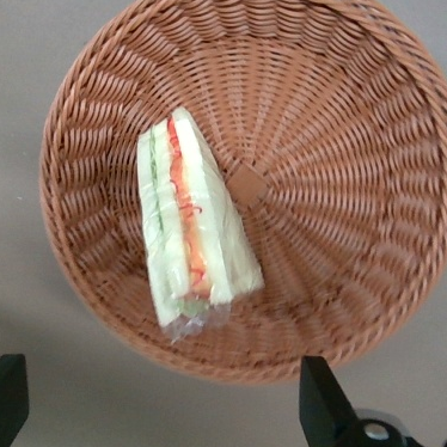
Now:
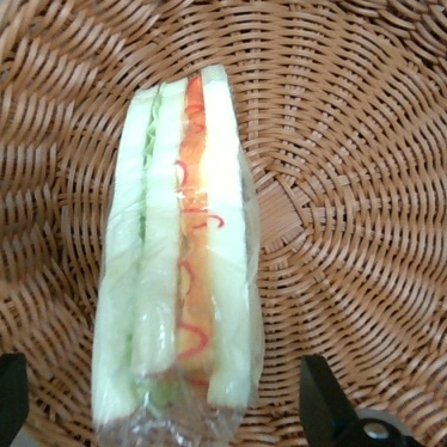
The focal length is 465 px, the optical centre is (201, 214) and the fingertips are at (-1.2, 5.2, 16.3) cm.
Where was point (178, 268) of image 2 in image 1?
[183, 241]
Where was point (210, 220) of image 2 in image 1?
[195, 210]
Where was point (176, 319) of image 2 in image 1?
[187, 268]
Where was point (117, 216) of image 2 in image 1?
[146, 222]
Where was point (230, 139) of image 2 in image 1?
[196, 157]
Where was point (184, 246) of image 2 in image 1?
[184, 229]
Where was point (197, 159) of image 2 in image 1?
[180, 176]
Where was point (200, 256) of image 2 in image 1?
[192, 232]
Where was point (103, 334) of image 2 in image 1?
[154, 283]
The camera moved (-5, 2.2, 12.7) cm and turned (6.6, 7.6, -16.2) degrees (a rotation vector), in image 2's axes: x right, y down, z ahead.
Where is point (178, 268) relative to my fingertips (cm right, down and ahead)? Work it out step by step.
Same point in image 1: (183, 241)
Lens distortion: small
With the camera's turn undone = (183, 241) rotated by (-6.6, -7.6, 16.2) degrees = (106, 280)
Disparity in x = 106 - 178 = -72 px
Pixels from centre = 106 - 201 = -95 px
Depth = (focal length * move right - pixels from centre * move ahead) / disparity = (465 * (-5) - (-95) * 12.7) / (-72) = (-2325 - (-1206.5)) / (-72) = -1118.5 / (-72) = 15.5 cm
Right of the camera = (x - centre x) * depth / focal length = (178 - 201) * 15.5 / 465 = -0.8 cm
Down from the camera = (y - centre y) * depth / focal length = (268 - 214) * 15.5 / 465 = 1.8 cm
From the fingertips = (right, down, depth) - fingertips = (-0.8, 1.8, 15.5) - (-1.2, 5.2, 16.3) = (0.4, -3.4, -0.8) cm
Between the fingers? no
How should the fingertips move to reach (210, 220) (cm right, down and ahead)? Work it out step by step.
Same point in image 1: (195, 210)
Lens distortion: small
With the camera's turn undone = (195, 210) rotated by (-6.6, -7.6, 16.2) degrees = (127, 253)
Disparity in x = 127 - 210 = -83 px
Pixels from centre = 127 - 201 = -74 px
Depth = (focal length * move right - pixels from centre * move ahead) / disparity = (465 * (-5) - (-74) * 12.7) / (-83) = (-2325 - (-939.8)) / (-83) = -1385.2 / (-83) = 16.7 cm
Right of the camera = (x - centre x) * depth / focal length = (210 - 201) * 16.7 / 465 = 0.3 cm
Down from the camera = (y - centre y) * depth / focal length = (220 - 214) * 16.7 / 465 = 0.2 cm
From the fingertips = (right, down, depth) - fingertips = (0.3, 0.2, 16.7) - (-1.2, 5.2, 16.3) = (1.5, -5.0, 0.4) cm
Between the fingers? no
